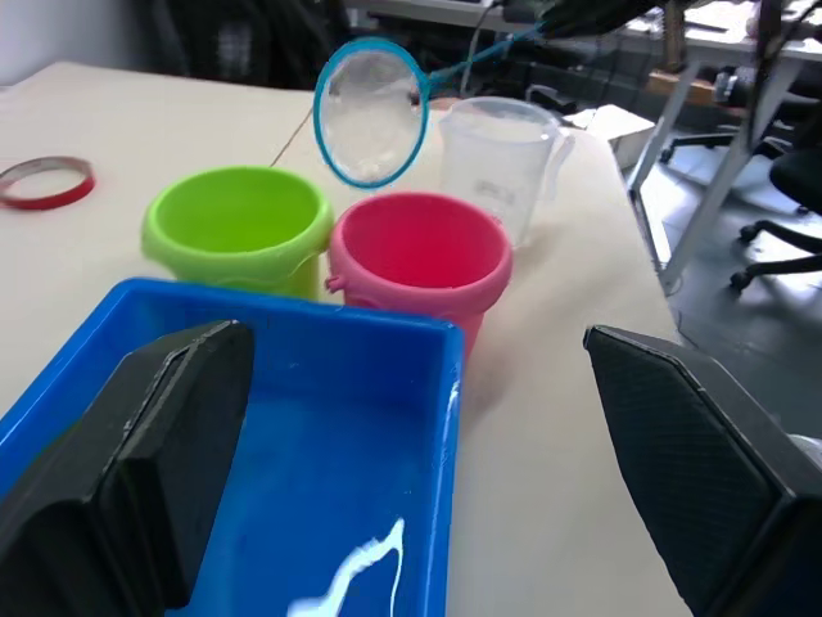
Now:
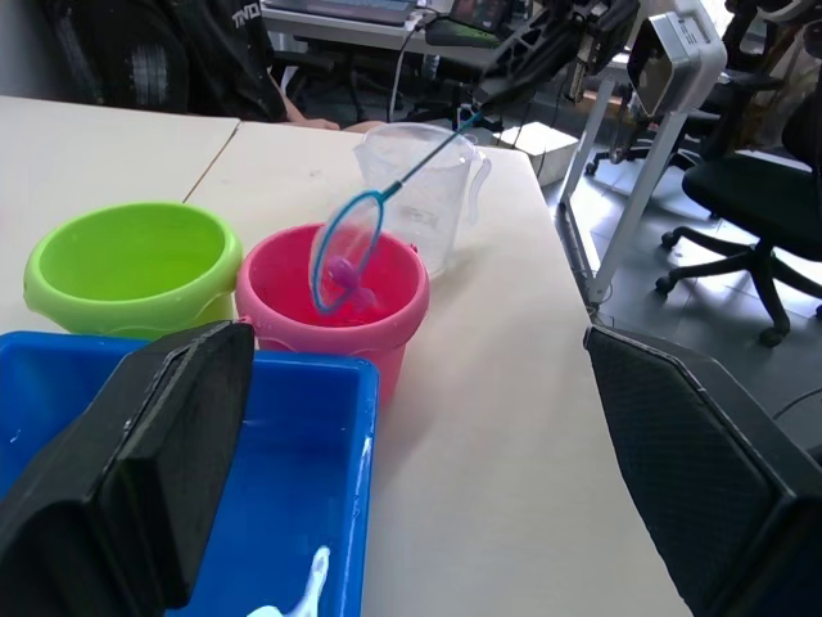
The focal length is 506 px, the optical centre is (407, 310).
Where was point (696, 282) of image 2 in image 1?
[776, 279]
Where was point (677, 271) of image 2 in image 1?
[755, 267]
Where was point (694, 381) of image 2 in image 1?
on the gripper
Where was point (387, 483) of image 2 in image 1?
[462, 444]
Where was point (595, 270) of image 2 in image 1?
[664, 262]
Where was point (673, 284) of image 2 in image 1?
[749, 280]
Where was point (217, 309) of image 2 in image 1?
[311, 267]
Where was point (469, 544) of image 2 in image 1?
[542, 508]
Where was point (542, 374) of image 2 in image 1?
hidden
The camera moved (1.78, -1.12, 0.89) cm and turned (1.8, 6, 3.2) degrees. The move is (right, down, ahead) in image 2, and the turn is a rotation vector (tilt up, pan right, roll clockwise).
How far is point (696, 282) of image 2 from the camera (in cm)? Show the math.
Match in image 1: (776, 279)
Lens distortion: small
With the camera's turn undone = (776, 279) rotated by (-1.8, -6, -3.2) degrees = (698, 279)
Shift in y = 279 - 282 = -3 px, too small to triangulate
Depth by eye: about 156.1 cm
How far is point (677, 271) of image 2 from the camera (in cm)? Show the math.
Match in image 1: (755, 267)
Lens distortion: small
With the camera's turn undone = (755, 267) rotated by (-1.8, -6, -3.2) degrees = (679, 268)
Shift in y = 268 - 271 = -3 px, too small to triangulate
Depth by eye: about 148.6 cm
